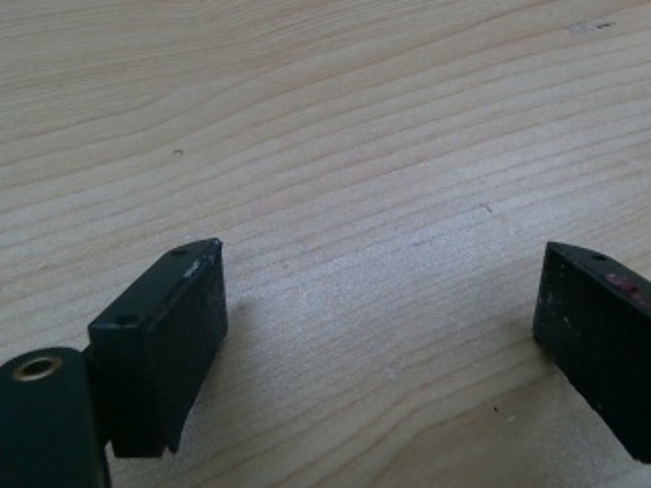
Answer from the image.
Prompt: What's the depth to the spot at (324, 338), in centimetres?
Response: 10.7 centimetres.

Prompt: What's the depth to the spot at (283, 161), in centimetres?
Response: 13.2 centimetres.

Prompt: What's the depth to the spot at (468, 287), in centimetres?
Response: 11.2 centimetres.

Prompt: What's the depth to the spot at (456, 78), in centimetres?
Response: 14.7 centimetres.

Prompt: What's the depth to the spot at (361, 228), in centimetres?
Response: 12.1 centimetres.

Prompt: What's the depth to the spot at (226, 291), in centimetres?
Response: 11.3 centimetres.

